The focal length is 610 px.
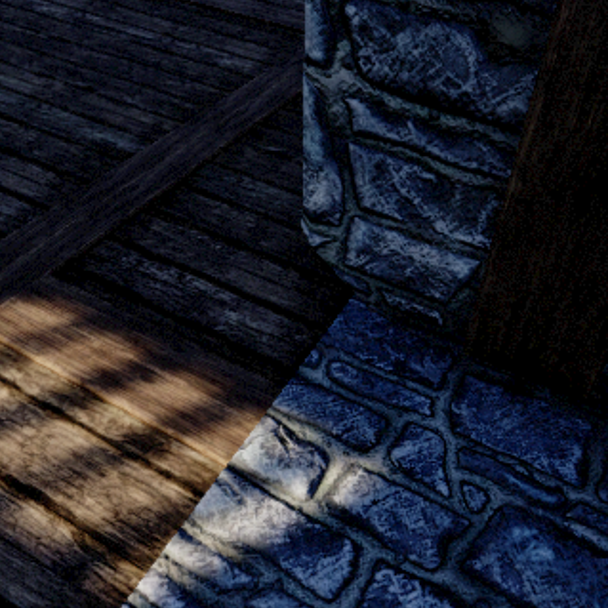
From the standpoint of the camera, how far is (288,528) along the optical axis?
172 centimetres

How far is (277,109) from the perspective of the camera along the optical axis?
11.1 ft

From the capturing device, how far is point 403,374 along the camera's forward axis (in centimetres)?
207

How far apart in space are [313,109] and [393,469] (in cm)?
110

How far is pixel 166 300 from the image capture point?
2.36 m

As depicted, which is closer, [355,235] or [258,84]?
[355,235]

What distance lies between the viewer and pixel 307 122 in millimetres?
1898

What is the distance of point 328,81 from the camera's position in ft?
5.58

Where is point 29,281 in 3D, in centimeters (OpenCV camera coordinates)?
(-102, -10, 238)

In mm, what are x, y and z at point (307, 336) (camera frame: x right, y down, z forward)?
(21, 104, 2238)

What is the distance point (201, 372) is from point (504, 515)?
1029 mm

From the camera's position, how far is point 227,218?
8.91 feet

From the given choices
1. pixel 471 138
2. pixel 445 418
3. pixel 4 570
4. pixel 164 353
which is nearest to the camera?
pixel 471 138

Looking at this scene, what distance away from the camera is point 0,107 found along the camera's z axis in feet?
11.1

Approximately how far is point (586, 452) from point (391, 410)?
1.98ft

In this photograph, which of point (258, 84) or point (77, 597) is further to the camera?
point (258, 84)

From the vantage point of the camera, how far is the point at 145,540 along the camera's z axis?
1744 millimetres

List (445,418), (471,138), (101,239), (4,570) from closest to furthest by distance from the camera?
(471,138) < (4,570) < (445,418) < (101,239)

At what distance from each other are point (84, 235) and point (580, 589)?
2136mm

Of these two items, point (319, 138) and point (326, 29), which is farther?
point (319, 138)

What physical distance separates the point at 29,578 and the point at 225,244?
136cm

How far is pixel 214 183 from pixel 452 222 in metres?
1.46

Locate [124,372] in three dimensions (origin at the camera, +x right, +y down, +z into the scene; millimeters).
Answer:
(-579, 210, 2085)
